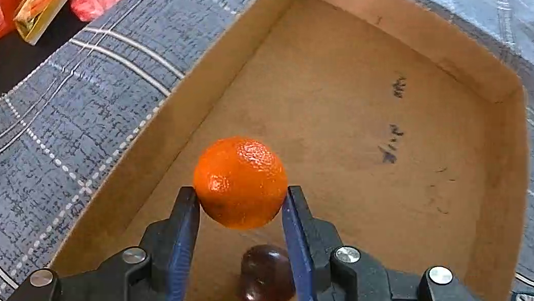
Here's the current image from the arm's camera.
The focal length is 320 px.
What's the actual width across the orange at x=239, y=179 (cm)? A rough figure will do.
3

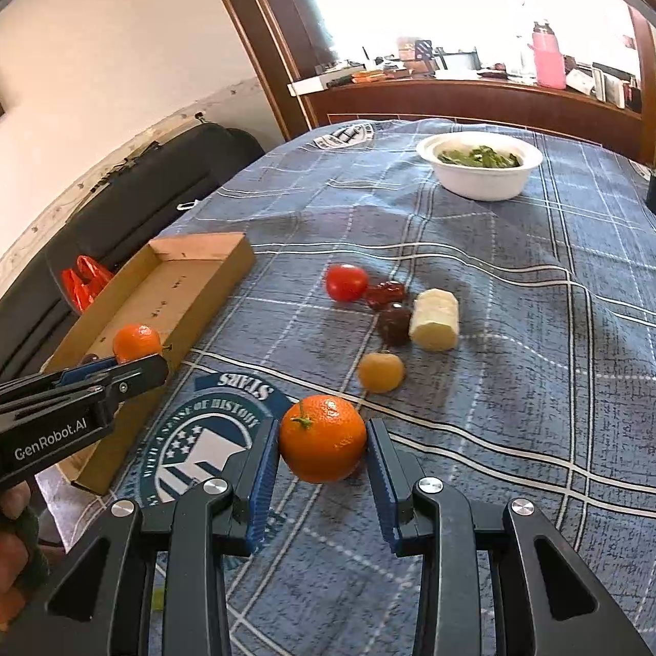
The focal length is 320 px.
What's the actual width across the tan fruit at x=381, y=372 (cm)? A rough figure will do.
3

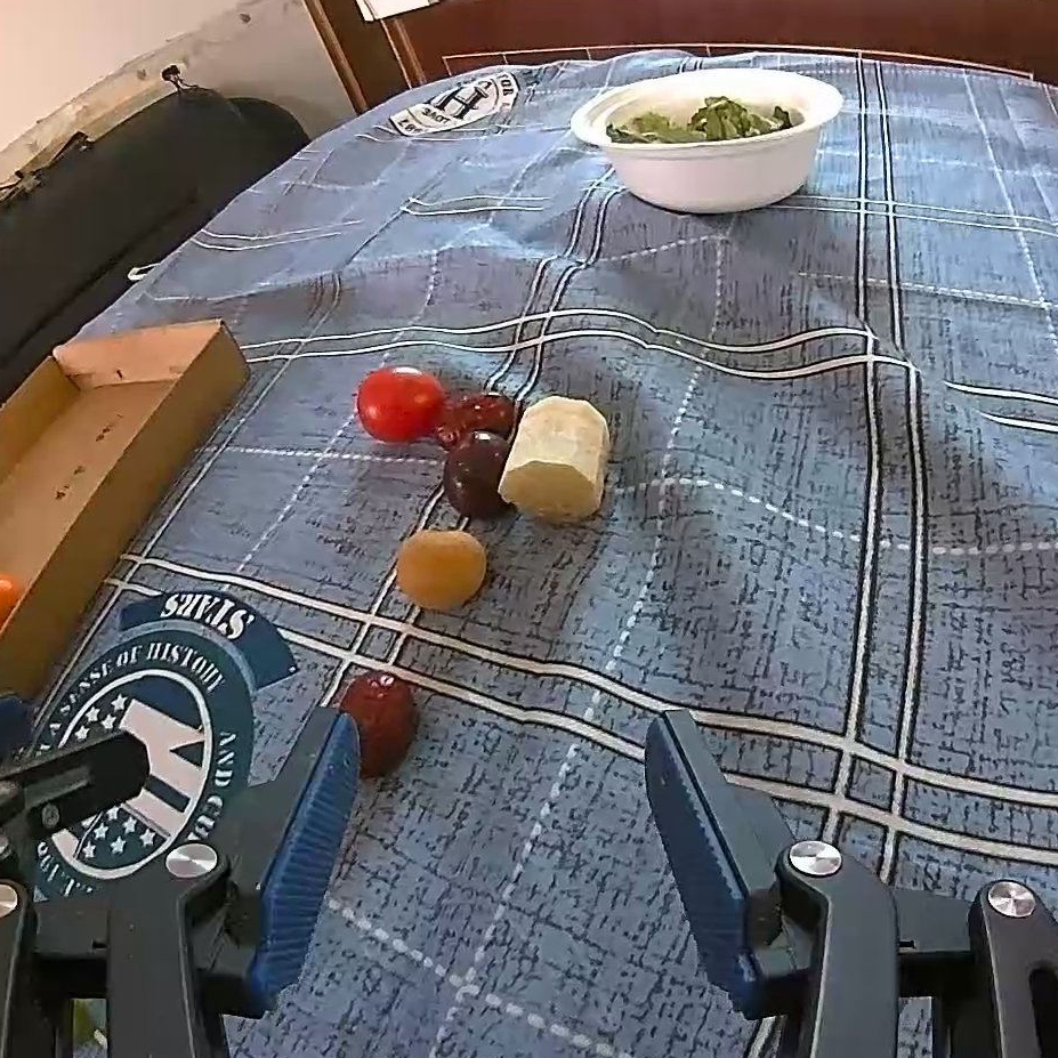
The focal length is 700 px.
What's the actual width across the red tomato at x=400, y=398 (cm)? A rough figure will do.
3

